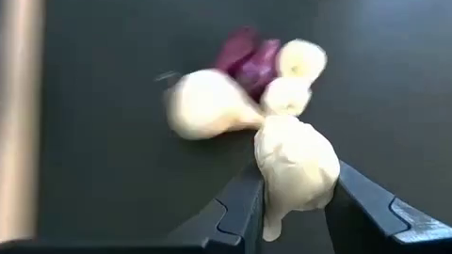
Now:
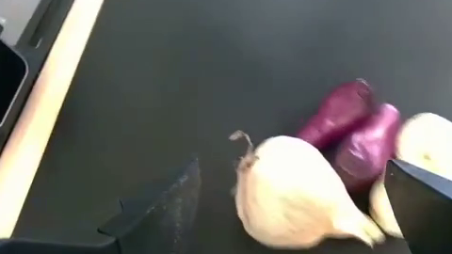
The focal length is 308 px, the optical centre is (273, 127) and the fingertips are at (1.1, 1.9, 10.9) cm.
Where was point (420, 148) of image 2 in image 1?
[291, 63]
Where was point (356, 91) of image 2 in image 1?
[246, 33]
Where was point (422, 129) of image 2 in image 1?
[291, 50]
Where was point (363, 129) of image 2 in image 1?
[253, 56]
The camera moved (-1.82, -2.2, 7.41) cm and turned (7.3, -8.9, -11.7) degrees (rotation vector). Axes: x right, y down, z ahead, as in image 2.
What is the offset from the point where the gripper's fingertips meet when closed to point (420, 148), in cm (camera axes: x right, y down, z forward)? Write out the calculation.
Same point in image 1: (291, 63)
Lens distortion: small
With the camera's turn undone = (291, 63) rotated by (-7.3, 8.9, 11.7) degrees = (348, 112)
Shift in x = 348 - 420 = -72 px
Pixels from centre = 348 - 273 = 75 px
Depth = (focal length * move right - pixels from centre * move ahead) / shift = (308 * (-1.82) - 75 * 7.41) / (-72) = (-560.56 - 555.75) / (-72) = -1116.31 / (-72) = 15.5 cm
Right of the camera = (x - centre x) * depth / focal length = (420 - 273) * 15.5 / 308 = 7.4 cm
Down from the camera = (y - centre y) * depth / focal length = (148 - 127) * 15.5 / 308 = 1.1 cm
From the fingertips = (right, down, depth) - fingertips = (7.4, 1.1, 15.5) - (1.1, 1.9, 10.9) = (6.3, -0.8, 4.6) cm
Between the fingers? no
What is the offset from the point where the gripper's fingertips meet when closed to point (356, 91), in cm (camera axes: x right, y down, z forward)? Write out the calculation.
Same point in image 1: (246, 33)
Lens distortion: small
With the camera's turn undone = (246, 33) rotated by (-7.3, 8.9, 11.7) degrees = (309, 76)
Shift in x = 309 - 356 = -47 px
Pixels from centre = 309 - 273 = 36 px
Depth = (focal length * move right - pixels from centre * move ahead) / shift = (308 * (-1.82) - 36 * 7.41) / (-47) = (-560.56 - 266.76) / (-47) = -827.32 / (-47) = 17.6 cm
Right of the camera = (x - centre x) * depth / focal length = (356 - 273) * 17.6 / 308 = 4.7 cm
Down from the camera = (y - centre y) * depth / focal length = (91 - 127) * 17.6 / 308 = -2.1 cm
From the fingertips = (right, down, depth) - fingertips = (4.7, -2.1, 17.6) - (1.1, 1.9, 10.9) = (3.6, -4.0, 6.7) cm
Between the fingers? no
